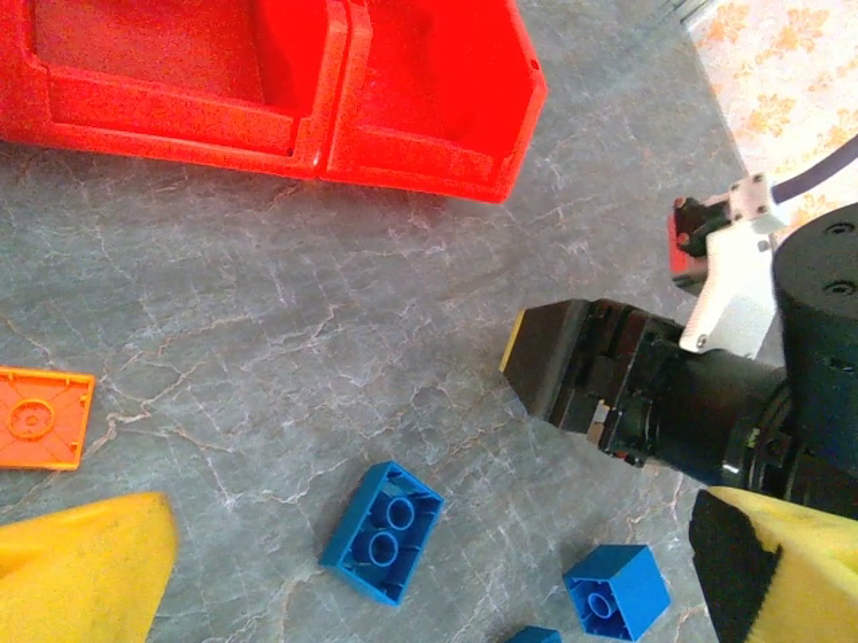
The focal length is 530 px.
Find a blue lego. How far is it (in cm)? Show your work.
Pixel: (377, 543)
Edges: (356, 587), (415, 478)
Apparent size = √((415 - 356)² + (587 - 478)²) = 124 px
Actual size ≈ 5.0 cm
Distance from the camera = focal length × actual size / apparent size = 530 × 5.0 / 124 = 21.4 cm
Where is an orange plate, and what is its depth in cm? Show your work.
Pixel: (43, 402)
Edges: (44, 467), (47, 371)
Apparent size = √((47 - 44)² + (467 - 371)²) = 96 px
Actual size ≈ 3.2 cm
Distance from the camera = focal length × actual size / apparent size = 530 × 3.2 / 96 = 17.7 cm
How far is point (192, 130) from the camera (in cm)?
21.2
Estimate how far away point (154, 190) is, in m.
0.233
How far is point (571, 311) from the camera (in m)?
0.241
